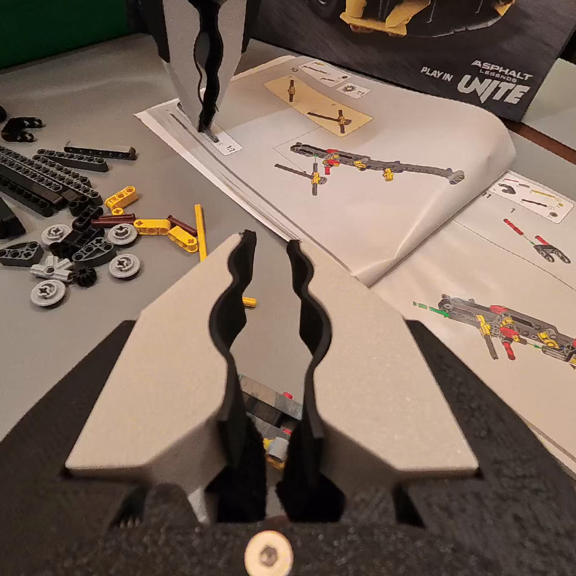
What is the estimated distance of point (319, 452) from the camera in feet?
0.24

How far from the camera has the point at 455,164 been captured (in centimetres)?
28.8

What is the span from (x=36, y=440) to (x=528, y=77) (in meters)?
0.42

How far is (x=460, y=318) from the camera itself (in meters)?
0.24

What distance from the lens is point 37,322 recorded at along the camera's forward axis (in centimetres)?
22.2

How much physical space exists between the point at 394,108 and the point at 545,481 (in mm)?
345

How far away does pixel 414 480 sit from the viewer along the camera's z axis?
64 millimetres

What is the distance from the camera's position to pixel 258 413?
194 millimetres

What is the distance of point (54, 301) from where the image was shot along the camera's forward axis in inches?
8.84

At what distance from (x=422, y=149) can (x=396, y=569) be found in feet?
1.00

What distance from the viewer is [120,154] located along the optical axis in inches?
12.19

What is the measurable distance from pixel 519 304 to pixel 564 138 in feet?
0.70

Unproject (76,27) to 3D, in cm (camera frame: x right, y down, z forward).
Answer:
(-21.8, -26.6, 39.7)

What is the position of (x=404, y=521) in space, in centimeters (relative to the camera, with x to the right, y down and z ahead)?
(1.8, 3.6, 6.3)

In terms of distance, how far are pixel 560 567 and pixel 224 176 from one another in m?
0.29

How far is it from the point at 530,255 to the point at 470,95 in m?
0.19

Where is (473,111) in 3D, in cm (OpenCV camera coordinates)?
(14.6, -14.0, 31.7)

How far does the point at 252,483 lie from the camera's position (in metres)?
0.18
